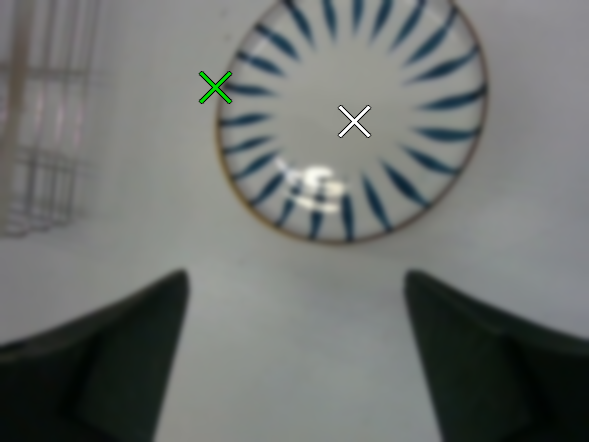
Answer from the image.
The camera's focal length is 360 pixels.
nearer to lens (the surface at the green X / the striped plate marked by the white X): The striped plate marked by the white X
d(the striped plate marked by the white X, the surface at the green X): 17.6cm
